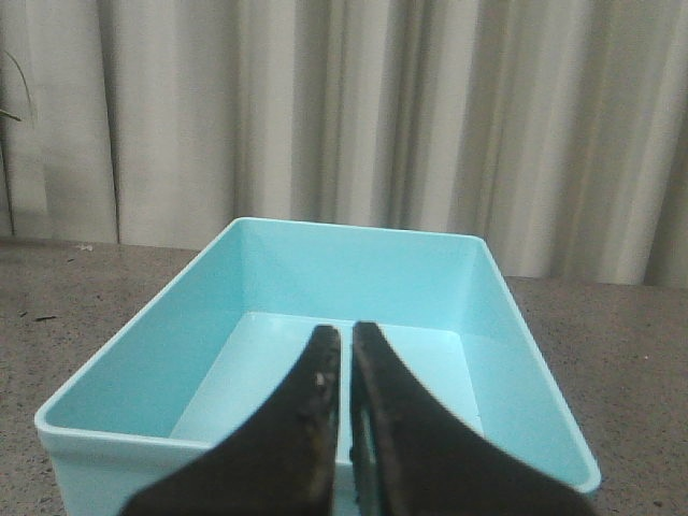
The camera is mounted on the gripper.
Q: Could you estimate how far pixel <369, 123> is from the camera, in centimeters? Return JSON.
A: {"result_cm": 64.9}
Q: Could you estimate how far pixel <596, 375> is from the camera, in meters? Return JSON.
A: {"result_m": 0.481}
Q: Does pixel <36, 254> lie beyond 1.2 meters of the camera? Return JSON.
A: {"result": false}
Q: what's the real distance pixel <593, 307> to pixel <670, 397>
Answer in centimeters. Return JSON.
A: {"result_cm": 16.9}
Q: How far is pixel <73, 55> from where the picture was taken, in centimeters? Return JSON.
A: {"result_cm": 61.5}
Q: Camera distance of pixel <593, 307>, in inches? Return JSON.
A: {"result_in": 24.3}
